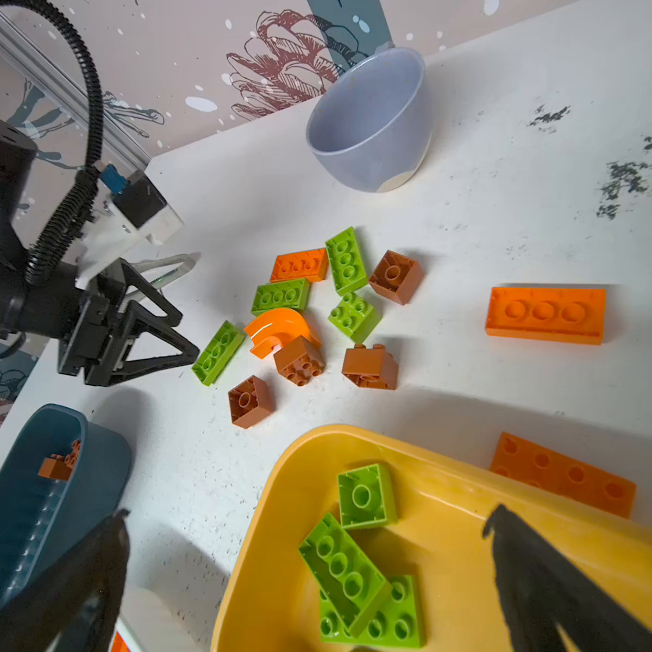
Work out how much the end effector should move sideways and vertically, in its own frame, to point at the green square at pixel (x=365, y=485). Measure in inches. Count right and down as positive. +1.4, +4.3
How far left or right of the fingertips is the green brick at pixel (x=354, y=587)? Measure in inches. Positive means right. +1.0
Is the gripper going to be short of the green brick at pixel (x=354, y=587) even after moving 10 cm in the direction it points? nope
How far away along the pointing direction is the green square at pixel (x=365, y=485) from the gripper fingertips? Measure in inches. 4.1
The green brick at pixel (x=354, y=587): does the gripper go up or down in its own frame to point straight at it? down
